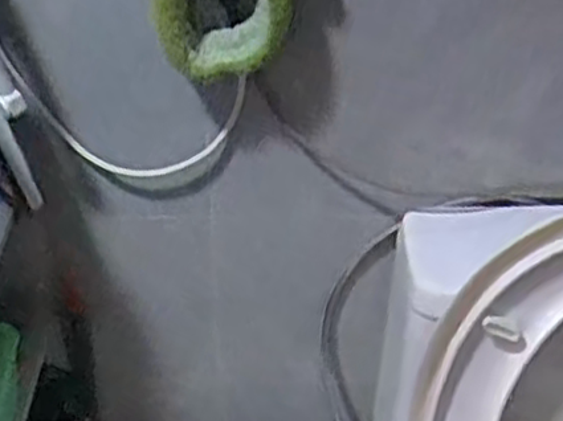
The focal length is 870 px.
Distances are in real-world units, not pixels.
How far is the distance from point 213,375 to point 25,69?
54.8 cm

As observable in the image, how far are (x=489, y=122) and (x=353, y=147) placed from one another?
6.15 inches

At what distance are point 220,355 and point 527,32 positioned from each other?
23.50 inches

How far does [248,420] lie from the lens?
129.8 cm

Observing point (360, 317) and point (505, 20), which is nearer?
point (505, 20)

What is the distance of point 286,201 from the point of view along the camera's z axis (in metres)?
1.041

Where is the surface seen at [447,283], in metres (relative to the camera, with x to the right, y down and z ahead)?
(0.193, 0.088, 1.048)

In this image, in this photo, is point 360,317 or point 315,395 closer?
point 360,317

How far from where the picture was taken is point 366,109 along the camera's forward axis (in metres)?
0.994

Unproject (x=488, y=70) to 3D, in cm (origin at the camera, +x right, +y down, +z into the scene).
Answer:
(22.2, -15.0, 98.9)

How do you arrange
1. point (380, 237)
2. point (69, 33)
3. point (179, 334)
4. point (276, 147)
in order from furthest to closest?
1. point (179, 334)
2. point (380, 237)
3. point (276, 147)
4. point (69, 33)

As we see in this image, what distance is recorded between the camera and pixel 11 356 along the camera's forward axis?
0.956 metres

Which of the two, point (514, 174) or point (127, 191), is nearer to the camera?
point (127, 191)

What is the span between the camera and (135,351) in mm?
1207

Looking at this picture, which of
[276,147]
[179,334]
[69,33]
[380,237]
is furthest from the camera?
[179,334]

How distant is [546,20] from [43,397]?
0.821 m

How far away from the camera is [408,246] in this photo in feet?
3.348

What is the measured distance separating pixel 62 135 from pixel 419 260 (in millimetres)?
433

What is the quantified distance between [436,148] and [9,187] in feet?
1.659

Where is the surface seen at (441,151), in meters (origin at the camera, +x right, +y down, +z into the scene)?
(0.190, -0.069, 1.075)

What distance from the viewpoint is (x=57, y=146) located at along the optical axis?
3.163ft

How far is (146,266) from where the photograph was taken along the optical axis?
43.67 inches

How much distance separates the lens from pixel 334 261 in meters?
1.111
